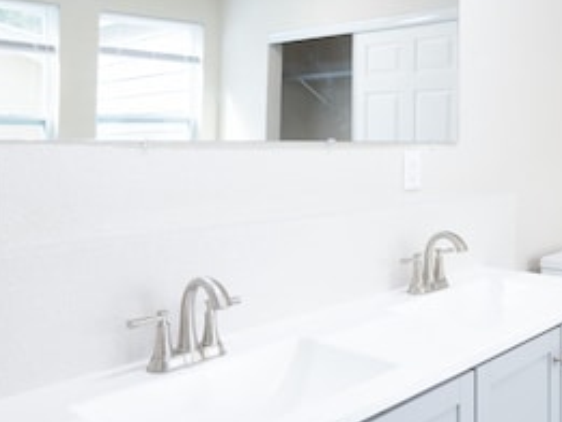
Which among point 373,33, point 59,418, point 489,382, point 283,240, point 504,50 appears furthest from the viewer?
point 504,50

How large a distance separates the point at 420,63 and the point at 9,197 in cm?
127

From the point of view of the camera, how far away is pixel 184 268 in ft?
4.86

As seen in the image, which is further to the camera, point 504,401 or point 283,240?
point 283,240

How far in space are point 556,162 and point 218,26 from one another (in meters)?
1.78

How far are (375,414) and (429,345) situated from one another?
1.06 ft

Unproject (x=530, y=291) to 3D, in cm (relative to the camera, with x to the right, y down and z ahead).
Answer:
(72, 23, 191)

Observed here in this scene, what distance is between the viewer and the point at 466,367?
1297 millimetres

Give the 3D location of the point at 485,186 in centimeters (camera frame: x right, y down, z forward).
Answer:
(73, -9, 240)

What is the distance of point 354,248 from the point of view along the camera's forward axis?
6.06ft

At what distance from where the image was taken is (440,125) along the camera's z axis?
2.18m

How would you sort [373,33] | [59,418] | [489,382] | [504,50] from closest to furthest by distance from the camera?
1. [59,418]
2. [489,382]
3. [373,33]
4. [504,50]

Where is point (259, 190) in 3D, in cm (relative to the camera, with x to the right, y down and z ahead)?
(-4, -5, 171)

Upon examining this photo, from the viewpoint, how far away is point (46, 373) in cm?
130

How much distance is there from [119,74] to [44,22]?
163 mm

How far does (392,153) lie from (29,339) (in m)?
1.13

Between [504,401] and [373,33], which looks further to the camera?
[373,33]

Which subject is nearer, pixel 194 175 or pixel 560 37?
pixel 194 175

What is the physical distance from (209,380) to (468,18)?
1.55m

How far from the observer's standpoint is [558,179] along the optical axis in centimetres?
286

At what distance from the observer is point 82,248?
1337mm

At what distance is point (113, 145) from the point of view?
4.77 ft

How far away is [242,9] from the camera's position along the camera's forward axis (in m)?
1.70
